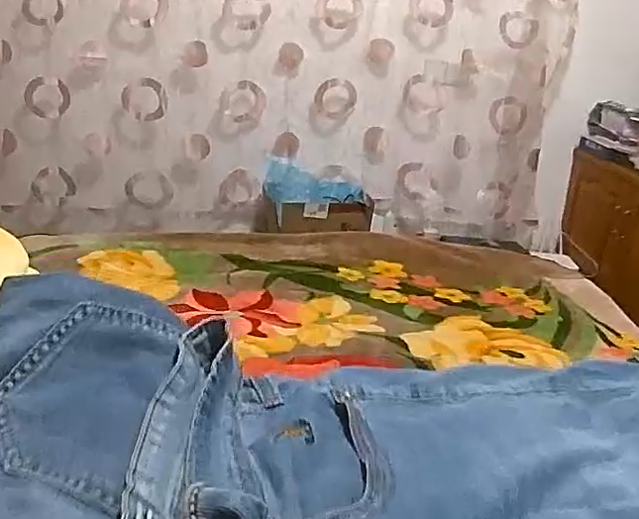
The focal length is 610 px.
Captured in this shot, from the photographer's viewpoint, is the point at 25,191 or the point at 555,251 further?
the point at 555,251

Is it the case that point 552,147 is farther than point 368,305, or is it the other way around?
point 552,147

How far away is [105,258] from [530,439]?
94.2 cm

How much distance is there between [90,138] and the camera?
1757mm

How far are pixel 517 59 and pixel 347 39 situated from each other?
559mm

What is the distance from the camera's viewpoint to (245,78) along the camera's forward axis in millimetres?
1796

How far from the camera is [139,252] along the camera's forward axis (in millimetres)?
1152

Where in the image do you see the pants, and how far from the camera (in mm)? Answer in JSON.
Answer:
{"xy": [509, 513], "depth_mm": 266}

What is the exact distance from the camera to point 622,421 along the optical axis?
14.37 inches

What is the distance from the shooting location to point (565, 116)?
77.82 inches

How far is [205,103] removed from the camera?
70.64 inches

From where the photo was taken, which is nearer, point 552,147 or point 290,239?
point 290,239

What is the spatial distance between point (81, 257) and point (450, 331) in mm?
680

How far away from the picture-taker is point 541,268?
1.415 m

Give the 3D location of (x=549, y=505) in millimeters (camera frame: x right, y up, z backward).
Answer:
(118, -116, -275)

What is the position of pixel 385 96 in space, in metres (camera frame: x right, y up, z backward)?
(0.212, 0.515, -1.881)

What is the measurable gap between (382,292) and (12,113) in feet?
4.213

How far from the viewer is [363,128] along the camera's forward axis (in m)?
1.905
